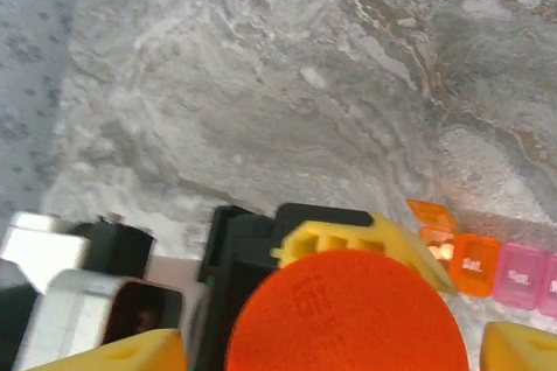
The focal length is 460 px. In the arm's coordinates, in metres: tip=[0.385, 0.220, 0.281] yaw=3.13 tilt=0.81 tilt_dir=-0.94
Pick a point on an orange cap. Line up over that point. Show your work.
Orange cap: pixel (346, 362)
Going straight down, the gripper lands at: (333, 348)
Gap right in the picture ≈ 0.004 m
Gap up in the picture ≈ -0.003 m
Picture right, in the arm's axes = (cos(yaw), sin(yaw)) = (cos(3.13), sin(3.13)) = (-1.000, 0.012)
Picture up, in the arm's axes = (-sin(yaw), cos(yaw)) = (-0.012, -1.000)
Move = gap right * picture right + gap up * picture up = 0.004 * (-1.000, 0.012) + (-0.003) * (-0.012, -1.000) = (-0.004, 0.003) m
New position = tip + move = (0.385, 0.220) + (-0.004, 0.003) = (0.381, 0.223) m
Distance to move = sqrt((-0.004)^2 + 0.003^2) = 0.005 m
Lined up to begin with (within 0.02 m)? 0.005 < 0.02, so yes
